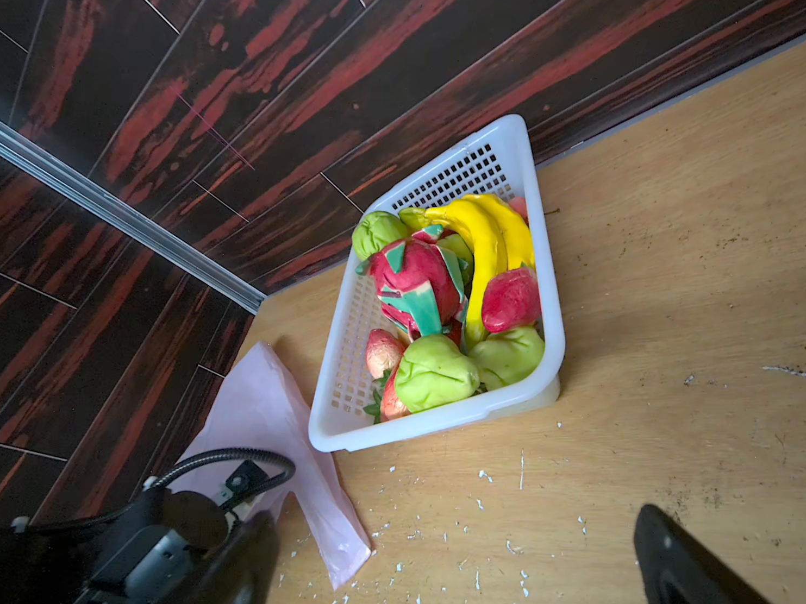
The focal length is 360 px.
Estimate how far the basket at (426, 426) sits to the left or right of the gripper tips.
Left by 0.7 inches
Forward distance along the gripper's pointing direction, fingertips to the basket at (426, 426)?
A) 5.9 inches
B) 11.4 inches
A) 5.9 inches
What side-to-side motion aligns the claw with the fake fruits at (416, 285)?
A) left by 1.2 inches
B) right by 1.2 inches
A) left by 1.2 inches
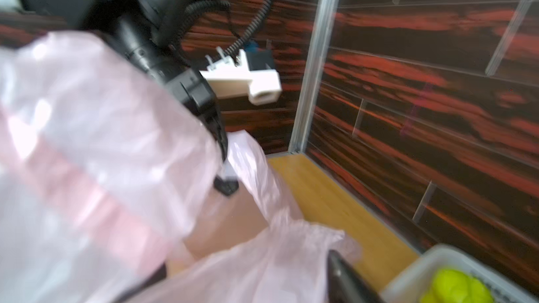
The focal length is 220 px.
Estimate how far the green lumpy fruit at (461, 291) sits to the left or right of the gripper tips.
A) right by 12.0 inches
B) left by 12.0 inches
A) right by 12.0 inches
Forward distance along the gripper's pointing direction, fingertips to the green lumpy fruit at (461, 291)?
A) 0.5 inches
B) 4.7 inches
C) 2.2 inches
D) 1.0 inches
B) 4.7 inches
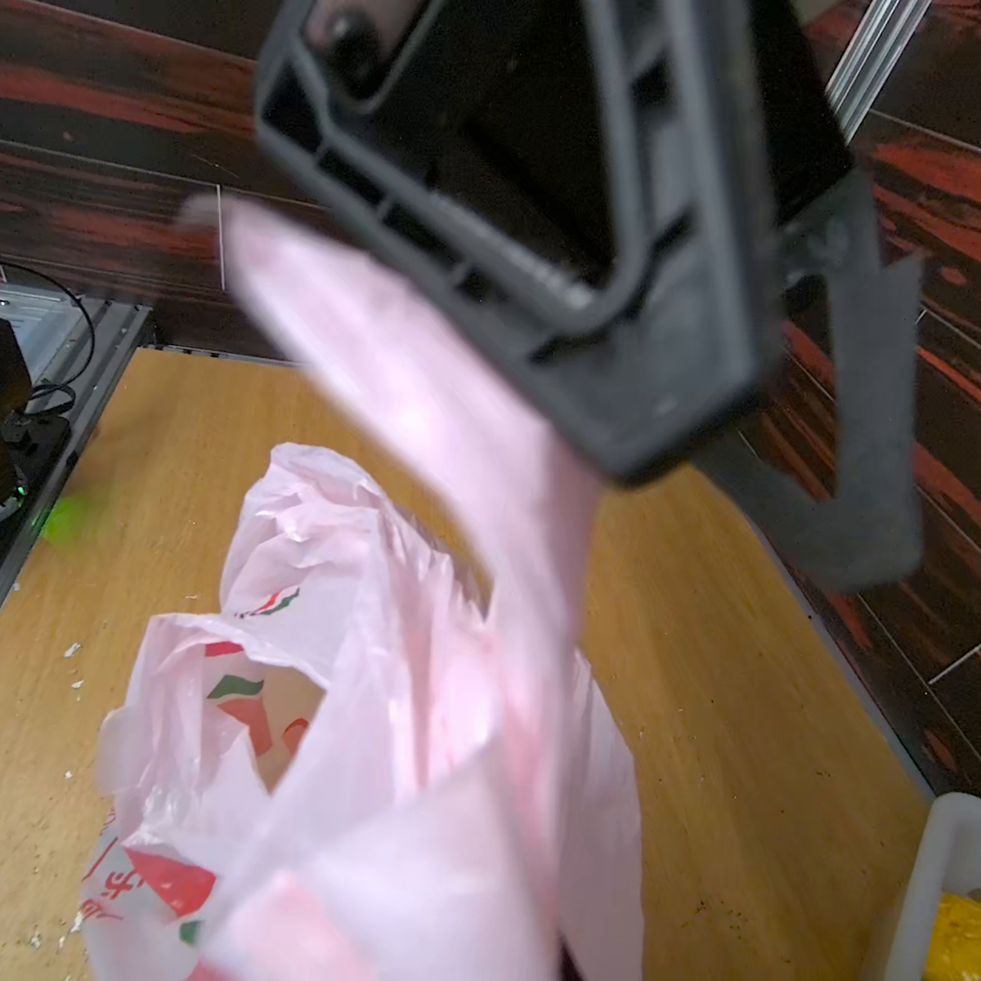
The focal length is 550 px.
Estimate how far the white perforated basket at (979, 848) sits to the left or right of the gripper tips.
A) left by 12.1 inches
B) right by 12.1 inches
B) right by 12.1 inches
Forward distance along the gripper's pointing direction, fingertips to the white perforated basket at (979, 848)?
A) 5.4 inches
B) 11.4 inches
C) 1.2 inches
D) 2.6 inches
A) 5.4 inches
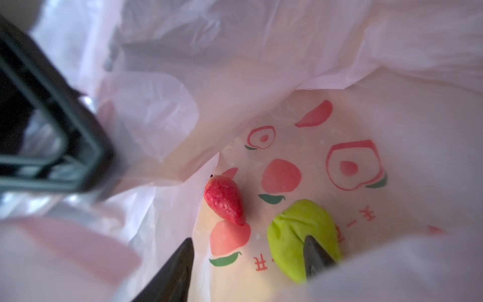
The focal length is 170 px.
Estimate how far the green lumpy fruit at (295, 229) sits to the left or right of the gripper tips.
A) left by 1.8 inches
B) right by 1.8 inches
B) right by 1.8 inches
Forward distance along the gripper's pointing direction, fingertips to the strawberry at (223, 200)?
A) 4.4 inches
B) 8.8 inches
A) 4.4 inches
